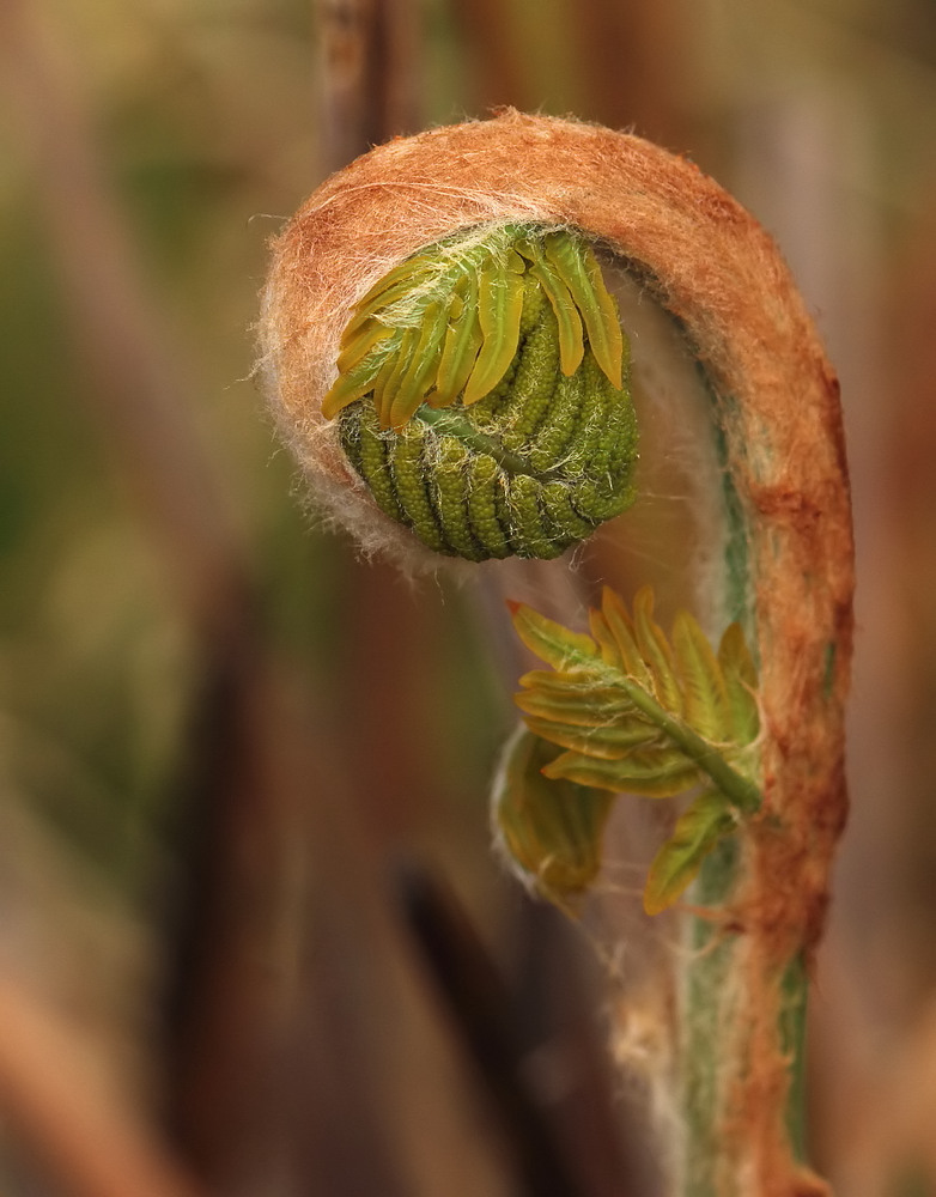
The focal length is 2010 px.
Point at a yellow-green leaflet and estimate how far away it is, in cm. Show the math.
Position in the image: (646, 721)
Edge pixels: (520, 603), (730, 831)
Size in the image = √((730 − 520)² + (831 − 603)²) = 310 px
Real size ≈ 2.0 cm
Depth = focal length × real size ÷ size in the image = 2010 × 2.0 ÷ 310 = 13.0 cm
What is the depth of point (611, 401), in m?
0.12
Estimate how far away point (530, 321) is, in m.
0.12
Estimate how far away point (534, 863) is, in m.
0.14
